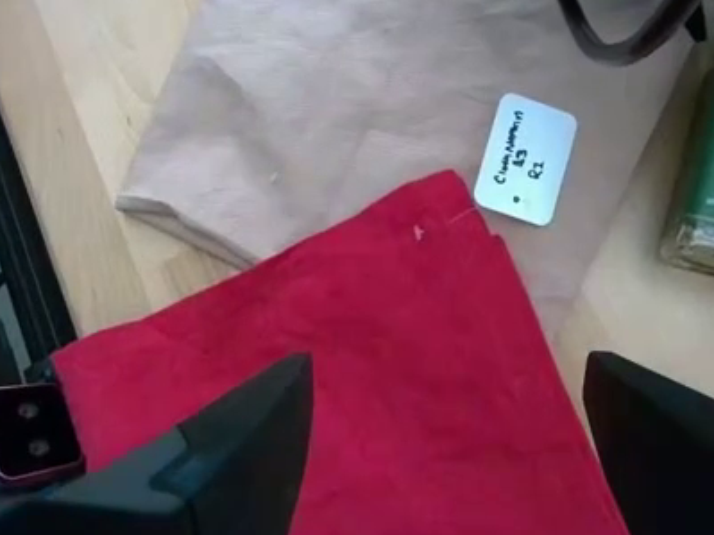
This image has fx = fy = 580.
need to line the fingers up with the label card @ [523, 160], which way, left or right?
right
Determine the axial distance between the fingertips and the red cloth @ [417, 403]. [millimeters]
115 mm
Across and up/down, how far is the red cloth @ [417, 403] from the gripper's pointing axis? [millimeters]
left: 2 mm, then down: 81 mm
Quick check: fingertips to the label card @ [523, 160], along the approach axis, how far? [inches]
6.0 in
